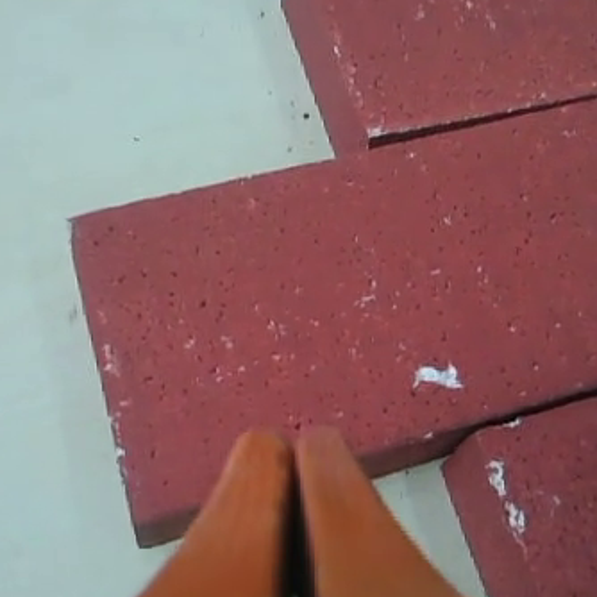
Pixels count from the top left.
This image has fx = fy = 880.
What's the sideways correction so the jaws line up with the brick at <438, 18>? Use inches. 3 inches to the right.
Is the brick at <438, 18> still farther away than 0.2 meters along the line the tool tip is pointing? Yep.
